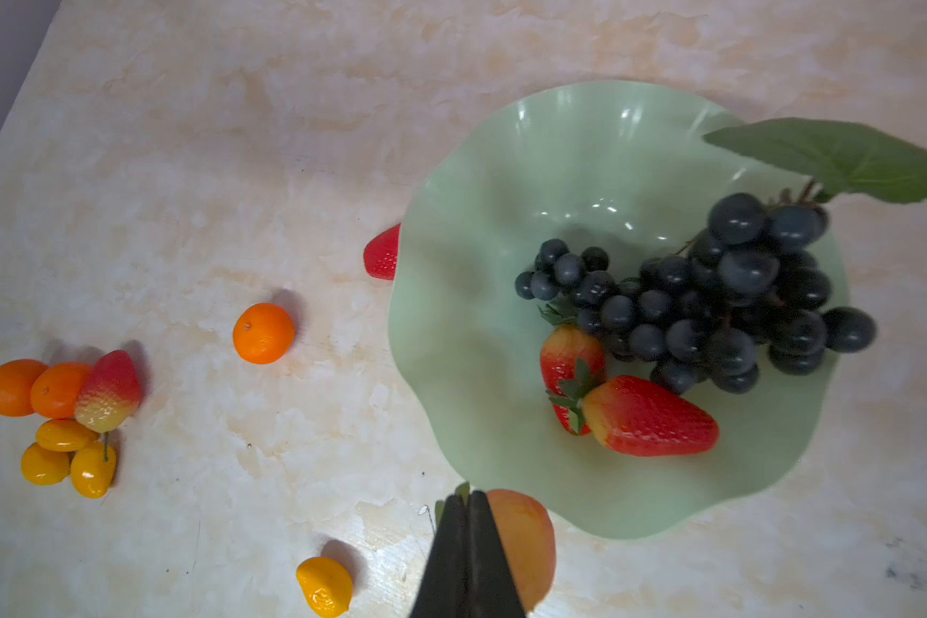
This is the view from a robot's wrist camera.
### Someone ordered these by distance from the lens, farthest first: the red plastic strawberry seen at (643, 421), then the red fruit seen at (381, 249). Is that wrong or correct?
wrong

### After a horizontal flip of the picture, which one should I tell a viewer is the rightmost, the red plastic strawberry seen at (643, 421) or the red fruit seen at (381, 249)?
the red fruit

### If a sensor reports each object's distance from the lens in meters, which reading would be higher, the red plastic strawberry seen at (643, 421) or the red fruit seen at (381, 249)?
the red fruit

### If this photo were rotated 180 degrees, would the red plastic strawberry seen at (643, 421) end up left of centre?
yes

